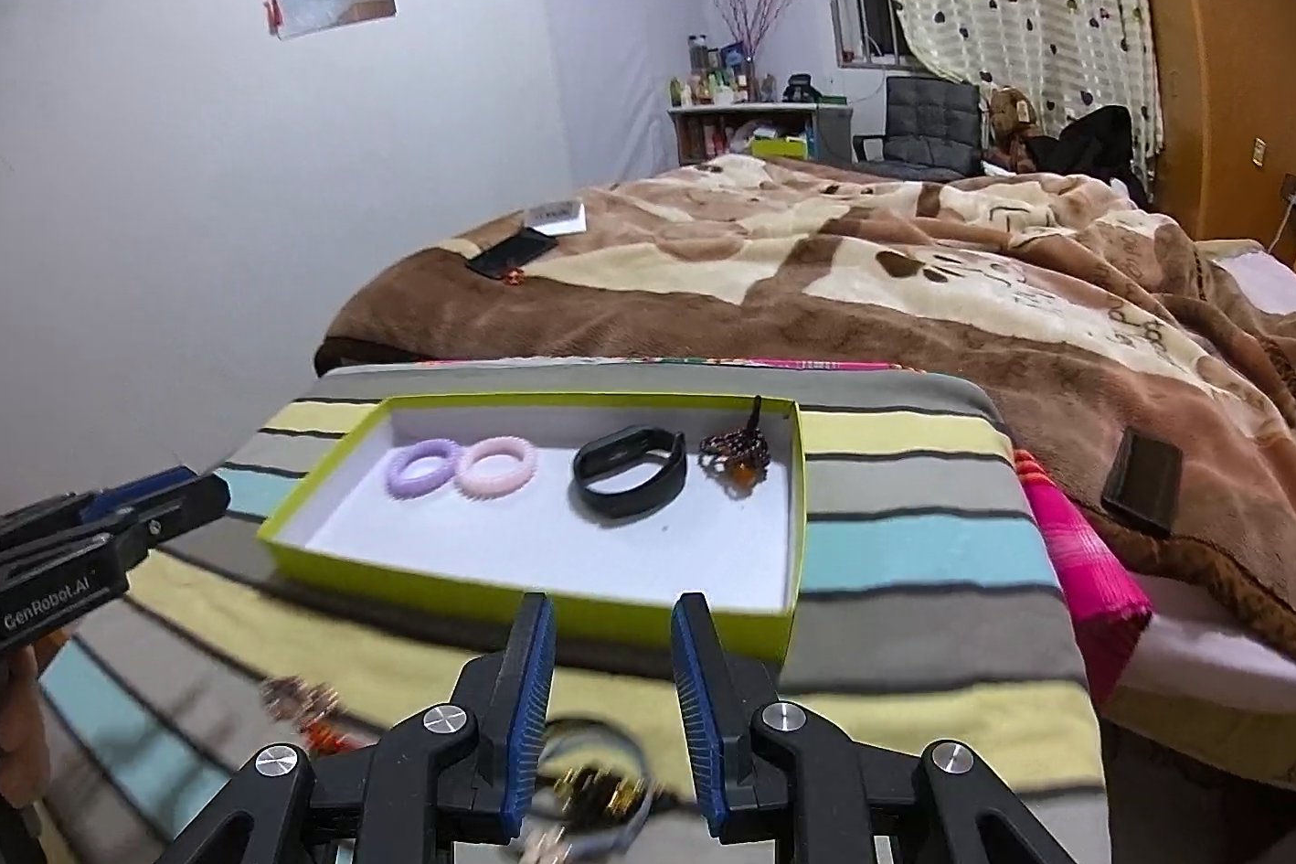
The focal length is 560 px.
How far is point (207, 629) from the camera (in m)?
0.257
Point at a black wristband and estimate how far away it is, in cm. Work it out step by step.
Position in the image: (610, 453)
Edges: (574, 480), (685, 462)
Apparent size = sqrt((685 - 574)^2 + (480 - 462)^2) = 112 px
Actual size ≈ 6.2 cm
Depth = focal length * actual size / apparent size = 560 * 6.2 / 112 = 31.0 cm
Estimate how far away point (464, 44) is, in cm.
140.6
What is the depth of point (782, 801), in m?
0.066
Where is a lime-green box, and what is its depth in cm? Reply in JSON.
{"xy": [441, 551], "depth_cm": 28.8}
